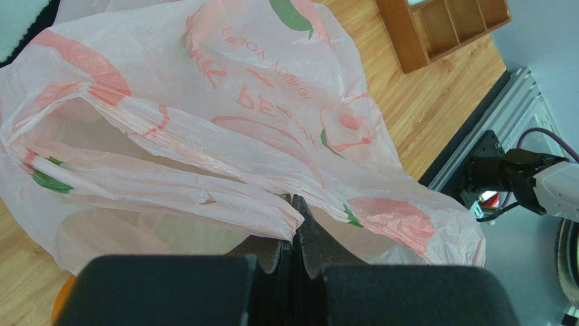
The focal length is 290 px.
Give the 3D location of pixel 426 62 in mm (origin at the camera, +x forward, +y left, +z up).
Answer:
(450, -205, 159)

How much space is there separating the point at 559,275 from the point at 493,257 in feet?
0.745

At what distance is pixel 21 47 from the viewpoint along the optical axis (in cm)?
25.2

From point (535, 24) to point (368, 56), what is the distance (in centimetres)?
42.1

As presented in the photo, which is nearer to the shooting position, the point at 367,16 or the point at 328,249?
the point at 328,249

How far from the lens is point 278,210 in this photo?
104 millimetres

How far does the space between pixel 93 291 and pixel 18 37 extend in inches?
13.02

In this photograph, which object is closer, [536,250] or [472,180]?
[472,180]

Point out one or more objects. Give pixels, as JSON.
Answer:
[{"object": "pink plastic bag", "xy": [225, 115]}]

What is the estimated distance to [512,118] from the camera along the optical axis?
24.59 inches

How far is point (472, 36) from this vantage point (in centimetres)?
52.7

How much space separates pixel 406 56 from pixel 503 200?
0.366 metres

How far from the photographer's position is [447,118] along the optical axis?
53.8cm

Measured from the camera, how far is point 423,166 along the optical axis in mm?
508

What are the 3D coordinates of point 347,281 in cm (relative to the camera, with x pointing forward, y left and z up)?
(3.2, -0.6, -1.3)

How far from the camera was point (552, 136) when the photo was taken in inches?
25.10

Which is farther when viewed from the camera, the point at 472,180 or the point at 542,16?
the point at 542,16

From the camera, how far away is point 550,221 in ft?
2.184
